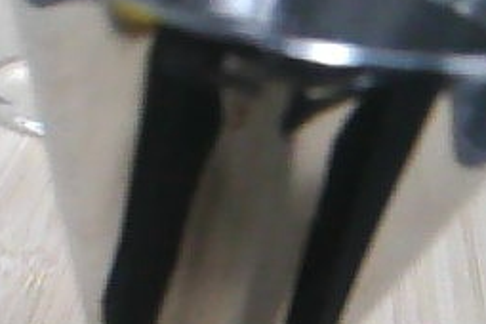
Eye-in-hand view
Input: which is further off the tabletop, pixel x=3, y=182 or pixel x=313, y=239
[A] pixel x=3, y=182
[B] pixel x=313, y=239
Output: [B]
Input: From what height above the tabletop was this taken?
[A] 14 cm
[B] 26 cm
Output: [A]
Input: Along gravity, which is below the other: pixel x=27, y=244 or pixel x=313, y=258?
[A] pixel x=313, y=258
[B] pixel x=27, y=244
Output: [B]
